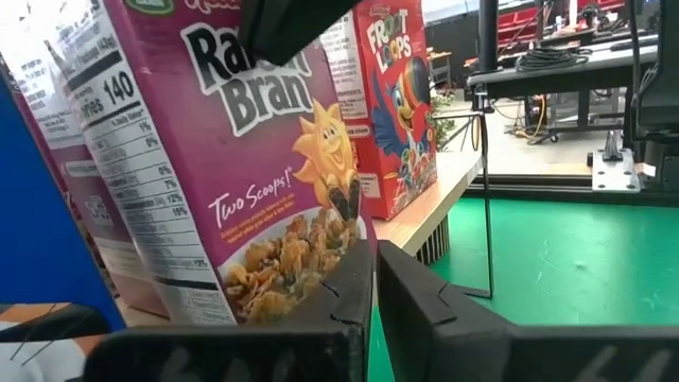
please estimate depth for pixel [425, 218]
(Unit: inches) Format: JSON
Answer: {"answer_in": 7.6}
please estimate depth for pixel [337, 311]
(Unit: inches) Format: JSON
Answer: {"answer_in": 2.4}
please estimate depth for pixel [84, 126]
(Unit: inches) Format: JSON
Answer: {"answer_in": 3.7}
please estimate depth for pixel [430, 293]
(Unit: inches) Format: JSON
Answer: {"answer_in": 2.7}
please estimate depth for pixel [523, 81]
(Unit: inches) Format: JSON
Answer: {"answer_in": 33.3}
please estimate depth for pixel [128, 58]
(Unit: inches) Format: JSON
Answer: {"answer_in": 3.1}
